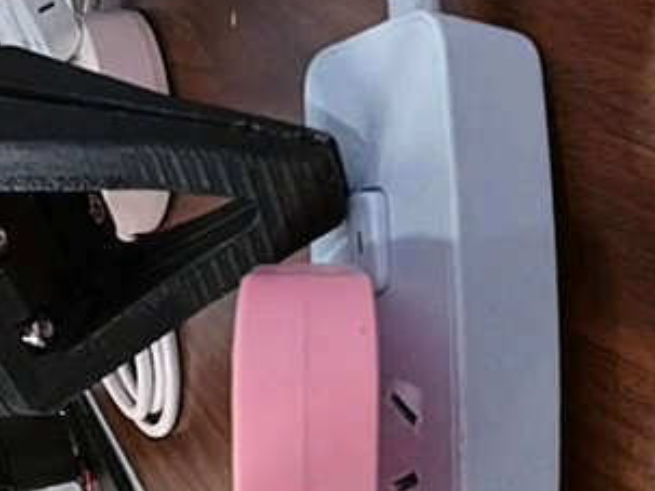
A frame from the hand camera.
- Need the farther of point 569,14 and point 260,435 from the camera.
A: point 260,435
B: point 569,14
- B
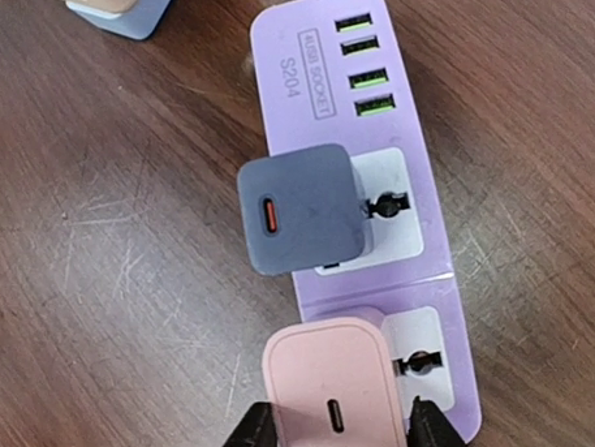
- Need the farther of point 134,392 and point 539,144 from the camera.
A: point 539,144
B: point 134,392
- B
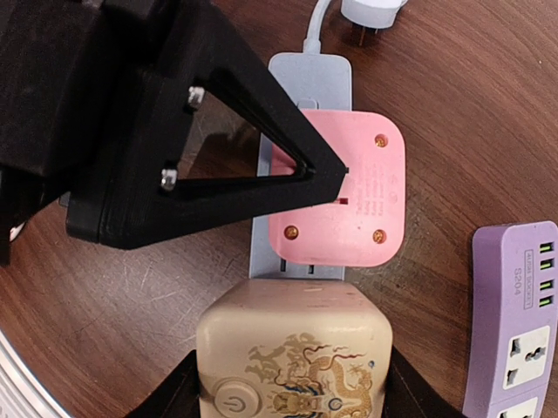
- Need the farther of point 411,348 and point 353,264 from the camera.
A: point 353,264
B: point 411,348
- B
